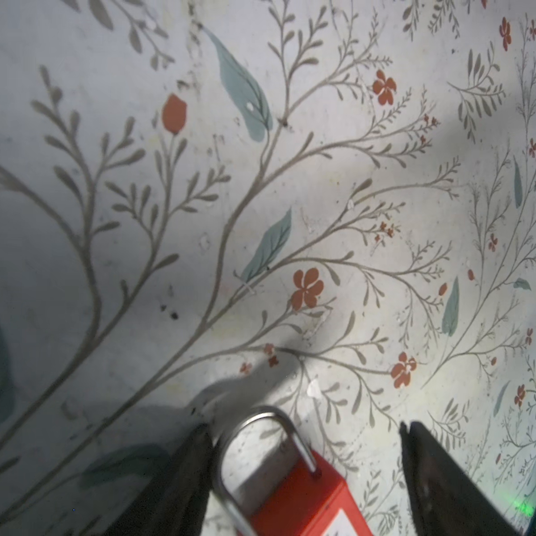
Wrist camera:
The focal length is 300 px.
Question: offset fingertips→the lock, gripper frame, all three axes
I need it in cm. Count left and down and forward as positive.
Answer: (-0.1, 2.7, -0.3)

